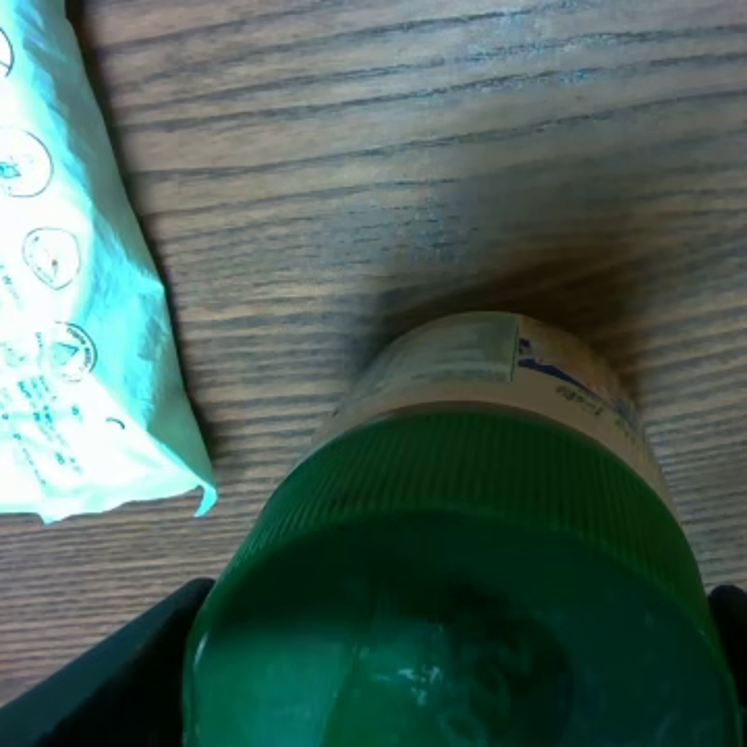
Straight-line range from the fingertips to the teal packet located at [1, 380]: 11cm.
